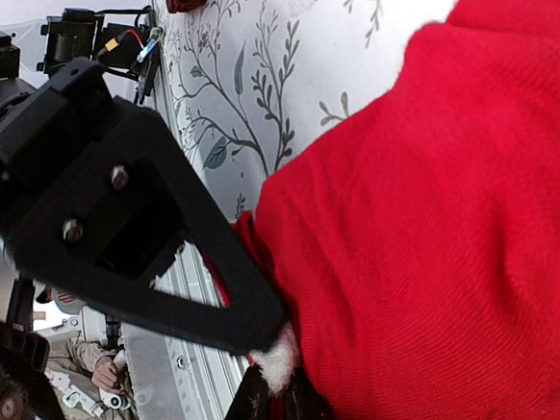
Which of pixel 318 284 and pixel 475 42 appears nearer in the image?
pixel 475 42

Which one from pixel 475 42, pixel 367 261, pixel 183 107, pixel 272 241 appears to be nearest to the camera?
pixel 475 42

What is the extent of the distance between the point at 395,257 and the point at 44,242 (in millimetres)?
90

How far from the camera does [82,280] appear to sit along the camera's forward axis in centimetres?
7.6

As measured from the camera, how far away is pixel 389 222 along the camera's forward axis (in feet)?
0.226

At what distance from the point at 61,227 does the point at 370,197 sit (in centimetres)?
8.4

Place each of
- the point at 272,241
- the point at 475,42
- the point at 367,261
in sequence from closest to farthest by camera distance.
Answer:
the point at 475,42 → the point at 367,261 → the point at 272,241

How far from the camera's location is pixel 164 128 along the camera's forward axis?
9.6cm

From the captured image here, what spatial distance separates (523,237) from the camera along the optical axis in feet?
0.143

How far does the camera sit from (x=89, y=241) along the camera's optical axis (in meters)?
0.086

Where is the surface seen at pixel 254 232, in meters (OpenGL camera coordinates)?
(-0.008, -0.007, -0.107)

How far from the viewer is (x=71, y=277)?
0.075m

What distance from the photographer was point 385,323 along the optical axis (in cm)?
6.5

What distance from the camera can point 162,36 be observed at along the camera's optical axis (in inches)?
12.67

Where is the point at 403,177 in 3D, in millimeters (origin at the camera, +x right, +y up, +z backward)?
(26, 7, -66)

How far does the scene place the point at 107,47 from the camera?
1.103 ft

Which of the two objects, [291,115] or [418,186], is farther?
[291,115]

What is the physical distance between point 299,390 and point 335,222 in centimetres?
4.4

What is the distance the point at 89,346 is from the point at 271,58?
1000mm

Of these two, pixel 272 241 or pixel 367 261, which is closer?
pixel 367 261

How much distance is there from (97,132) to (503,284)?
11.3 centimetres

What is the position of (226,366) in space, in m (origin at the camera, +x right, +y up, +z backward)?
(-0.027, -0.081, -0.156)
